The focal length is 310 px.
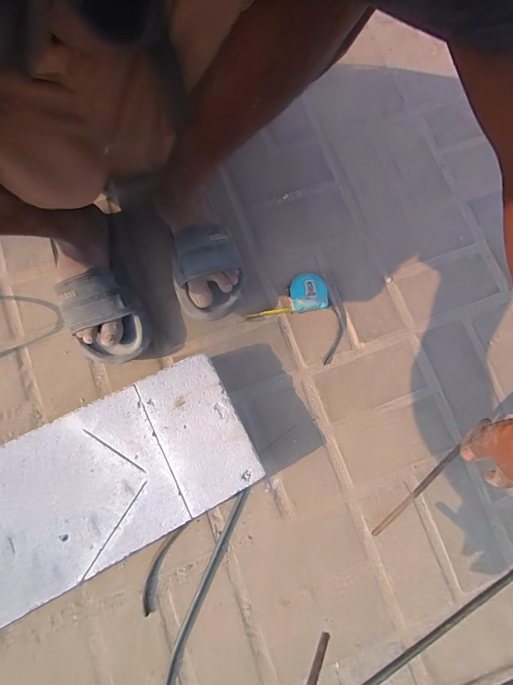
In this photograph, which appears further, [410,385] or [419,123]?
[419,123]

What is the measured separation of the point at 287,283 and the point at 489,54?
0.421 metres

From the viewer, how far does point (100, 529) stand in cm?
41.1

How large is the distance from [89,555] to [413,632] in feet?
1.582

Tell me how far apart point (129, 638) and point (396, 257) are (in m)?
0.747

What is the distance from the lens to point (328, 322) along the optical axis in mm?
561

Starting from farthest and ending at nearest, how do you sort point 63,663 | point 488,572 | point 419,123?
1. point 419,123
2. point 488,572
3. point 63,663

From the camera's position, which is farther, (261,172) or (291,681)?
(261,172)

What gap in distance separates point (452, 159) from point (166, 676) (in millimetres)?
1006

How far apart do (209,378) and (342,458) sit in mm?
261

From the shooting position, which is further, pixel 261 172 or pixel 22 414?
pixel 261 172

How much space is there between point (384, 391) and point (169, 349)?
377mm

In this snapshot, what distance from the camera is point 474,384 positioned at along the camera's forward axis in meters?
0.555

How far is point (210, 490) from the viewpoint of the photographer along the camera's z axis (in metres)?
0.428

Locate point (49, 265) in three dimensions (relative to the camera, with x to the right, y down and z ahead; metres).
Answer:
(-0.357, -0.133, 0.543)

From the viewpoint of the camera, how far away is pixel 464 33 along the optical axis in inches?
5.97

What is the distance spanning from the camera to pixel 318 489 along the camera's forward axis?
1.668 feet

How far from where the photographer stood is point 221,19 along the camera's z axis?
0.760ft

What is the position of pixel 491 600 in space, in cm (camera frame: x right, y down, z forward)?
(36.3, 39.8, 48.5)

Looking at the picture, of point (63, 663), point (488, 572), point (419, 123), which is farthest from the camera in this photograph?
point (419, 123)

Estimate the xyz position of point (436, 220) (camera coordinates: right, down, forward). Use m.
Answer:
(0.354, -0.239, 0.617)

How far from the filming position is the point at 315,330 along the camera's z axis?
1.826 ft

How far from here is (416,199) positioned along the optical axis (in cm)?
62.4
